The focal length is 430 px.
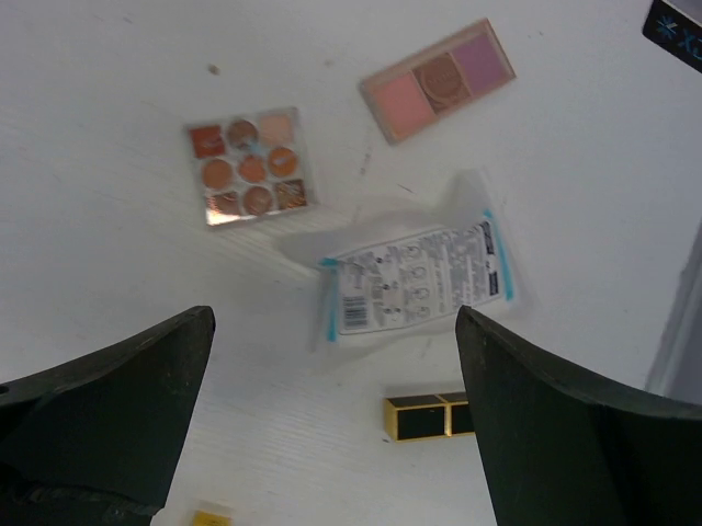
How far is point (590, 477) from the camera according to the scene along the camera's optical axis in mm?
68

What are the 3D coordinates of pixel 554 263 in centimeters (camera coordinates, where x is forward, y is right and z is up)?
(31.9, 15.2, 0.4)

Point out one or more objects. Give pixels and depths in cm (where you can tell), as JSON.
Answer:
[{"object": "clear blue-white packet", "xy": [417, 279]}, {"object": "nine-pan palette", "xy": [250, 167], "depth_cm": 26.7}, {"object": "black-gold tube", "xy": [433, 414], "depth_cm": 27.7}, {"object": "pink palette", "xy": [439, 80], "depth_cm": 29.1}]

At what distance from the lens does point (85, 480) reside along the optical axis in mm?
80

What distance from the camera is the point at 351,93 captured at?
0.932 ft

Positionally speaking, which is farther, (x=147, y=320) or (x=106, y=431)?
(x=147, y=320)

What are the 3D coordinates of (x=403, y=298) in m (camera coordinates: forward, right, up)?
(0.243, 0.029, -0.016)

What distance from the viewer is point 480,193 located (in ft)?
1.002

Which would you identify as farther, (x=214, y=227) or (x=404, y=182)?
(x=404, y=182)

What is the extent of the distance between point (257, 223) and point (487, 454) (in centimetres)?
20.0

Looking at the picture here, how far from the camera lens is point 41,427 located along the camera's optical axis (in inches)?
2.70

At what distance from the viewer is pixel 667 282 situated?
0.342 m

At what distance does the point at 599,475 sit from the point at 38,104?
310 millimetres

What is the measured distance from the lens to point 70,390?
7.7 centimetres

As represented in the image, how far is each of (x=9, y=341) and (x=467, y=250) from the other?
10.64 inches

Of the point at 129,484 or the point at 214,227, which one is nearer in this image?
the point at 129,484

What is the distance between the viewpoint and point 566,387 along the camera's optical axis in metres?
0.081

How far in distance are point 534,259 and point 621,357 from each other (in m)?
0.110
